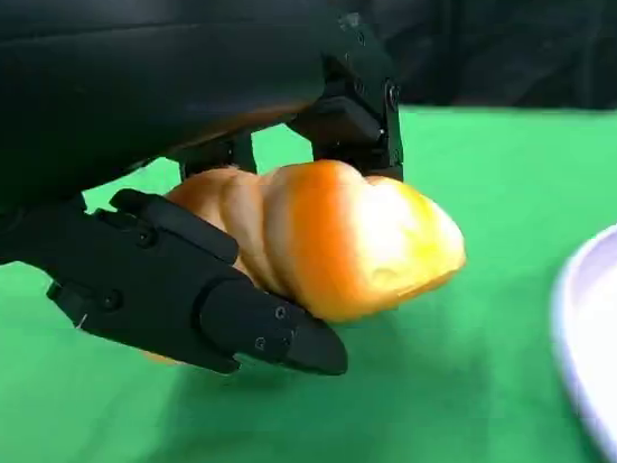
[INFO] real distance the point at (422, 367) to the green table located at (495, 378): 0.03 meters
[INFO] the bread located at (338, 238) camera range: 0.11 meters
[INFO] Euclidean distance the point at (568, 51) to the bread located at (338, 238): 0.61 meters
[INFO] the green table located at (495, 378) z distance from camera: 0.16 meters
